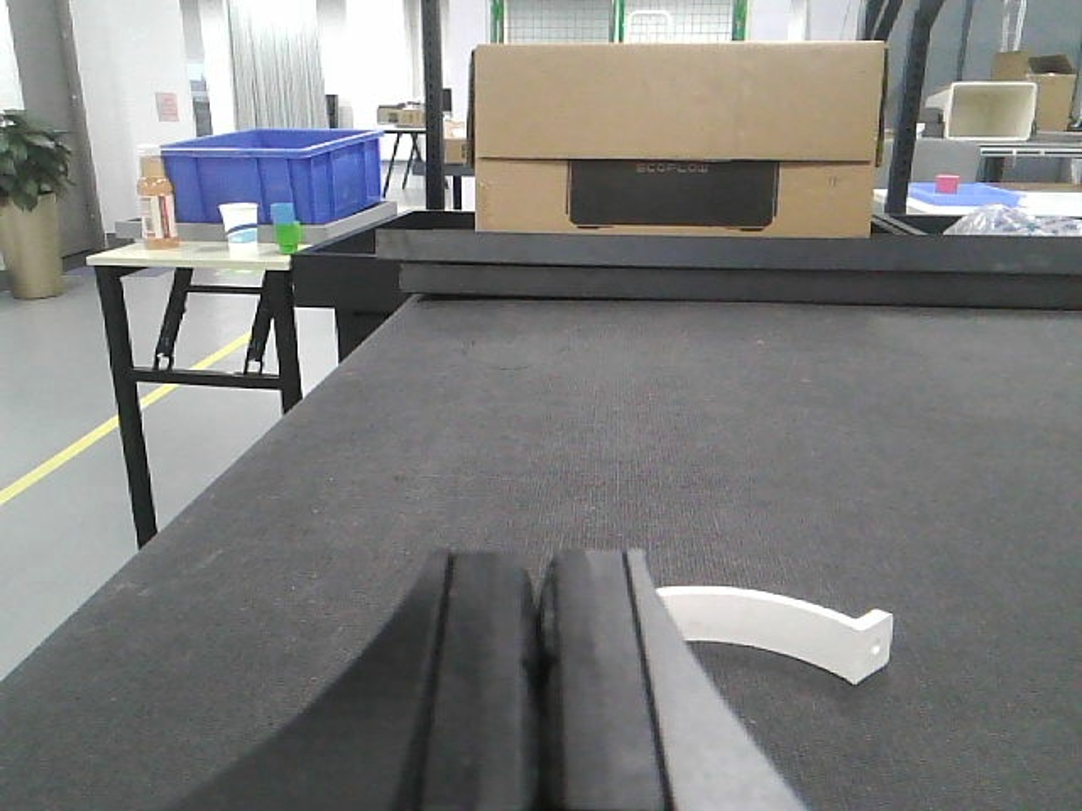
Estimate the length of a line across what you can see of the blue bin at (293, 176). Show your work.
Physical size ~ 46.3 cm
Edges: (168, 176), (379, 176)
Size in pixels = 379 - 168 = 211 px
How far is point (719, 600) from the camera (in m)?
0.373
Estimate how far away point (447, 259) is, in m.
1.023
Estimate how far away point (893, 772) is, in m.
0.299
